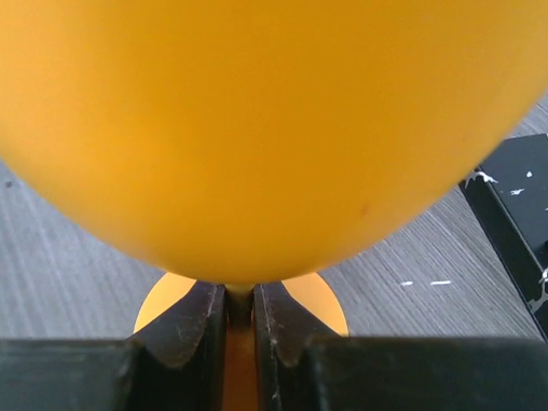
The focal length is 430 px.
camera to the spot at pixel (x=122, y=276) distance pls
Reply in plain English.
The camera is 201 mm from the spot at pixel (x=122, y=276).
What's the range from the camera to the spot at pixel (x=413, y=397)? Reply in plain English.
Depth: 32 mm.
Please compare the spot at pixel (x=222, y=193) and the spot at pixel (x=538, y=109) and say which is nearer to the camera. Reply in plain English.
Pretty sure it's the spot at pixel (x=222, y=193).
